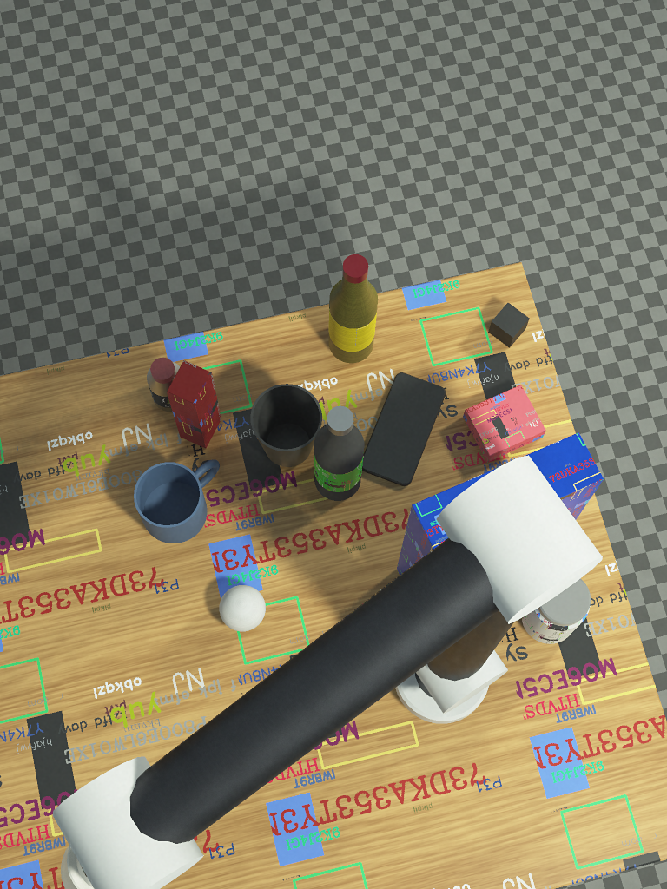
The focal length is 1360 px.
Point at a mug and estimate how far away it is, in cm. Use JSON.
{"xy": [174, 500], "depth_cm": 173.5}
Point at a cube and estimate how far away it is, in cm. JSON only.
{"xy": [508, 325], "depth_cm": 178.2}
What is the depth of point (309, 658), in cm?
106.0
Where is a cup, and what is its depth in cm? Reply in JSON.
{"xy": [287, 423], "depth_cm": 176.9}
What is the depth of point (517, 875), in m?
1.599
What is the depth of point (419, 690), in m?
1.631
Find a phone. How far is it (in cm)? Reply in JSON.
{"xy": [403, 429], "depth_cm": 176.4}
